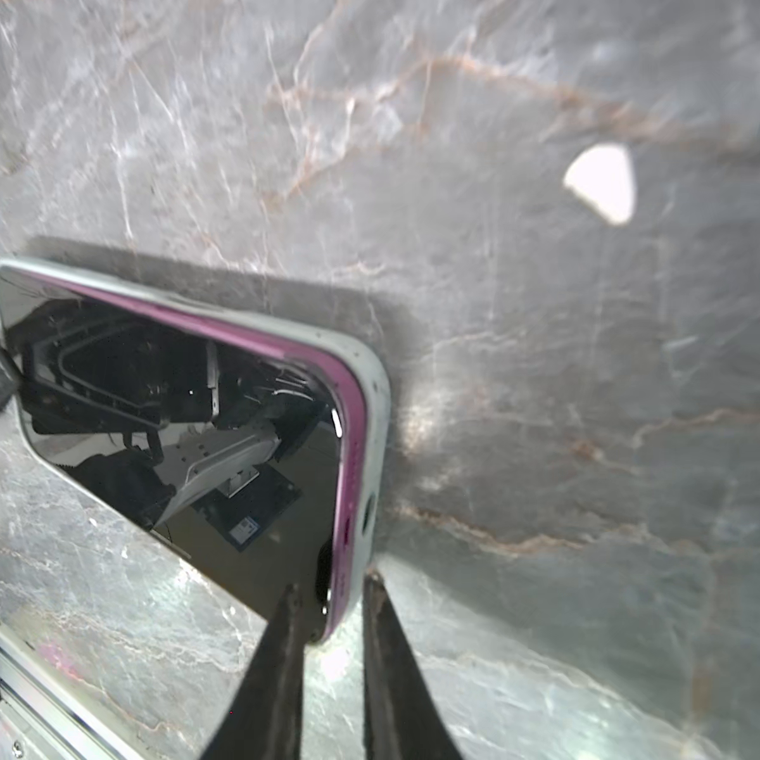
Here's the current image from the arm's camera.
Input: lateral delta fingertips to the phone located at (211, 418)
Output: left: 0.031 m
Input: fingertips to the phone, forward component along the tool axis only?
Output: about 0.038 m
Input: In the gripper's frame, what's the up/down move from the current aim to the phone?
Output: up: 0.022 m
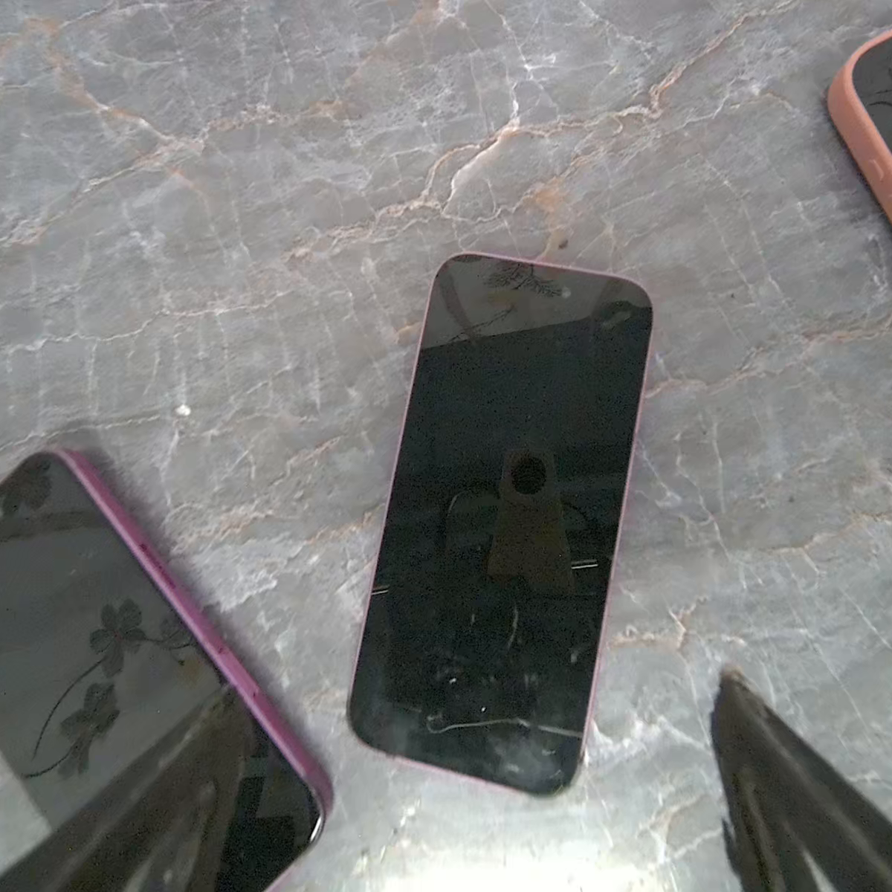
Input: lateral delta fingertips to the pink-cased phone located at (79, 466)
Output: left: 0.127 m
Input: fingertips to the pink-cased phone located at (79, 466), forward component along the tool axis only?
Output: about 0.081 m
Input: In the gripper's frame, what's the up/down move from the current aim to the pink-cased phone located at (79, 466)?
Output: up: 0.004 m
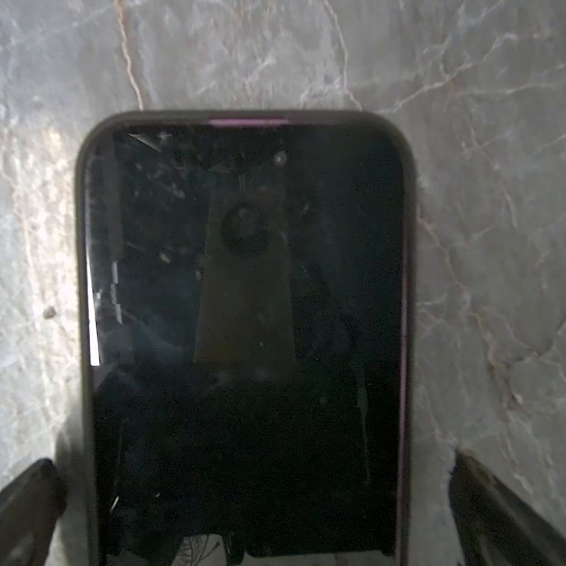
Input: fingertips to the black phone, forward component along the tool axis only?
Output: about 0.021 m
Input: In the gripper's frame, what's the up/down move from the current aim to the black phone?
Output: up: 0.056 m
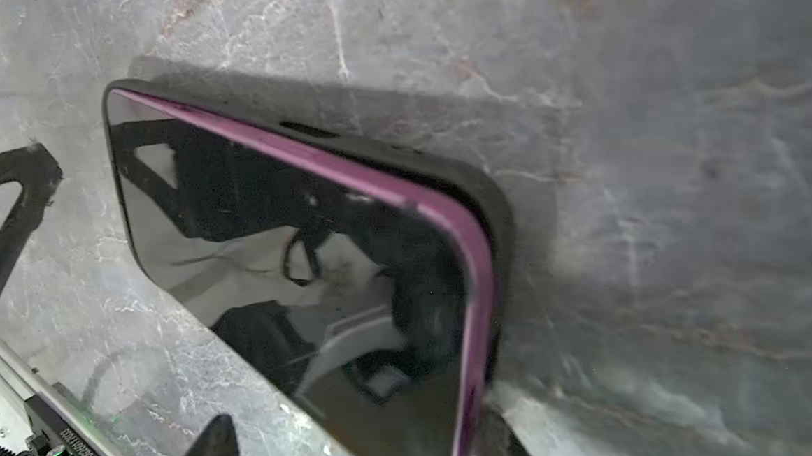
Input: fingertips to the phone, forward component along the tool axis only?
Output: about 0.031 m
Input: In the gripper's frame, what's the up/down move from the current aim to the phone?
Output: up: 0.025 m
